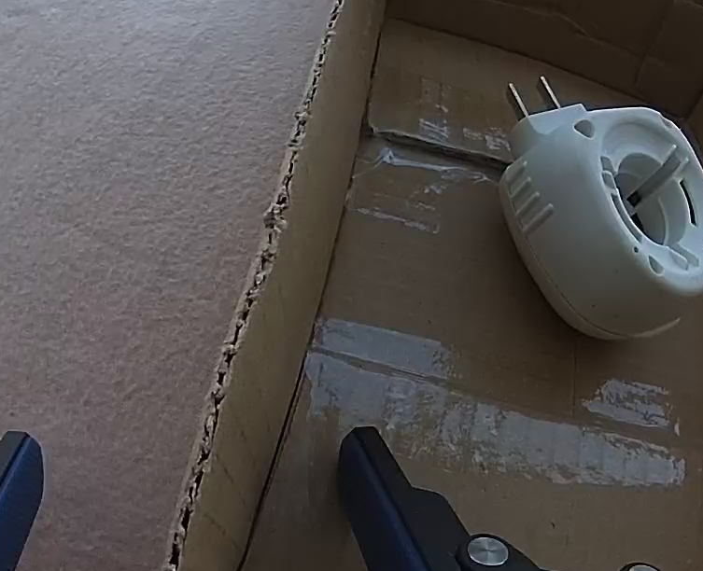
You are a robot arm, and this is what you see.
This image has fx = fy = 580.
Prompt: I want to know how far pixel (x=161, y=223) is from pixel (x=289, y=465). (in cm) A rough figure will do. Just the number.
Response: 8

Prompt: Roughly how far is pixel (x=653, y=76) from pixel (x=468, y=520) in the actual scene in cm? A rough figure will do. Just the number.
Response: 21

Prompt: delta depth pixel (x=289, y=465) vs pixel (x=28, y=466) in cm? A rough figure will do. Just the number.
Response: 3

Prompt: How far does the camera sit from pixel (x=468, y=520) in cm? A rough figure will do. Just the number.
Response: 13

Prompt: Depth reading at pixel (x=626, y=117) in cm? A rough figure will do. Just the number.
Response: 14

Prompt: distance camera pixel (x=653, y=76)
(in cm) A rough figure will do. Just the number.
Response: 23

